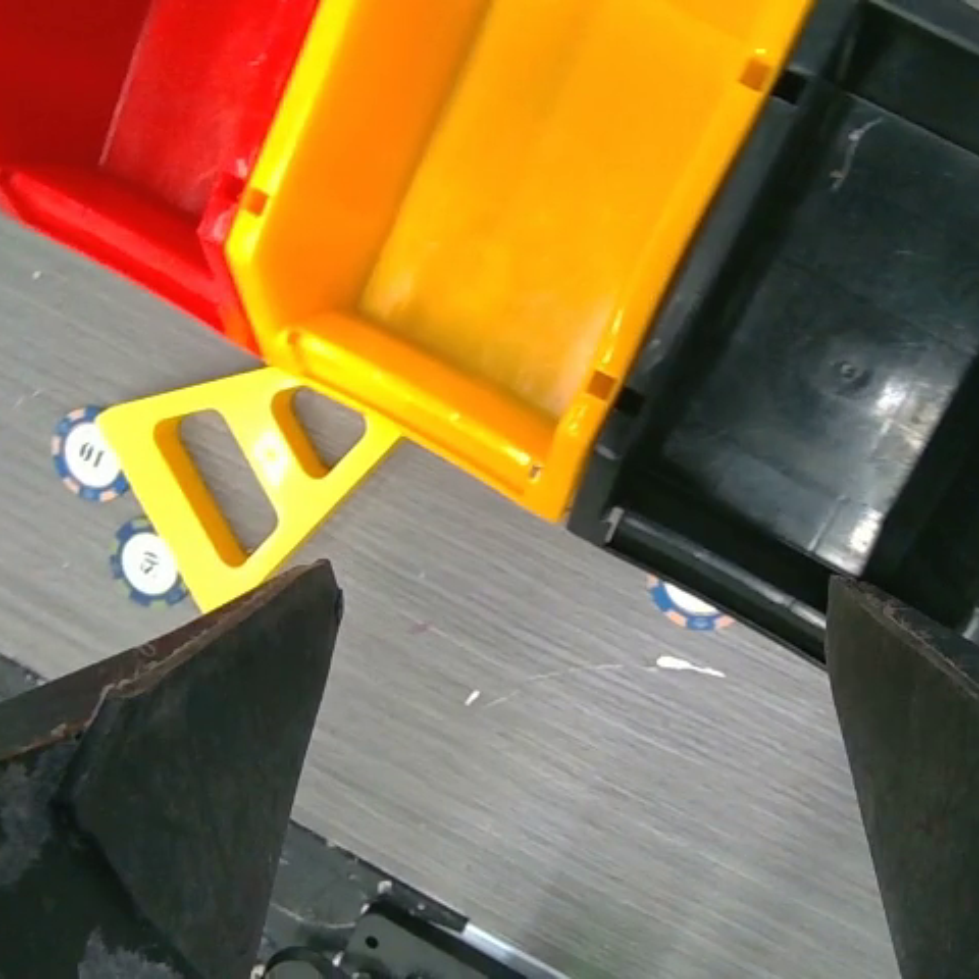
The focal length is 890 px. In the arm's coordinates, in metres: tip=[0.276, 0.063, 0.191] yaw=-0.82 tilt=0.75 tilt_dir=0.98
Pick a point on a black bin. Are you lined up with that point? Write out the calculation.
Black bin: at (949, 368)
Going straight down, the gripper lands at: (686, 466)
Error right in the picture ≈ 0.089 m
Error up in the picture ≈ 0.036 m
Picture right, in the arm's axes = (cos(yaw), sin(yaw)) = (cos(-0.82), sin(-0.82)) = (0.682, -0.731)
Picture up, in the arm's axes = (-sin(yaw), cos(yaw)) = (0.731, 0.682)
Move = error right · picture right + error up · picture up = 0.089 · (0.682, -0.731) + 0.036 · (0.731, 0.682) = (0.087, -0.041) m
New position = tip + move = (0.276, 0.063) + (0.087, -0.041) = (0.363, 0.022) m
Length of the move = √(0.087² + (-0.041)²) = 0.096 m
Lined up (within 0.02 m)? 0.096 ≥ 0.02, so no
